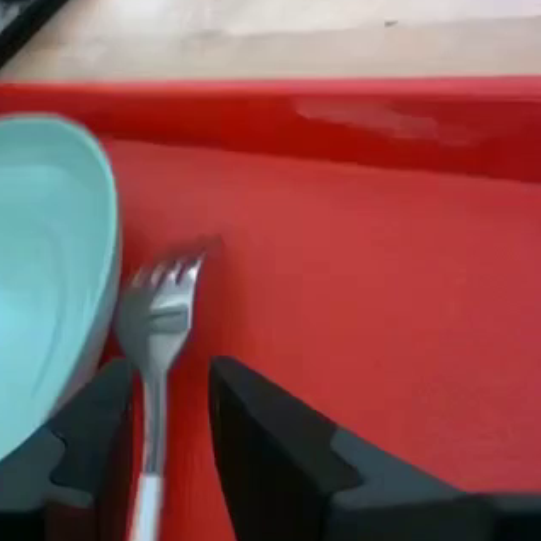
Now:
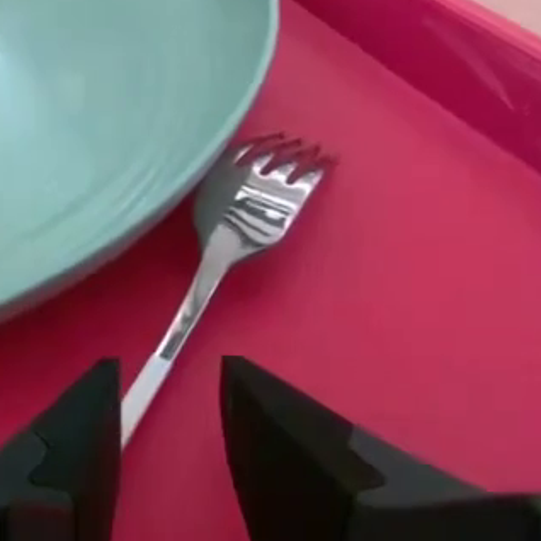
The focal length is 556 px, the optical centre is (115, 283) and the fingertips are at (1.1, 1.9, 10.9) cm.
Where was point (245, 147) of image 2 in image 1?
[140, 267]
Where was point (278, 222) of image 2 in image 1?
[190, 311]
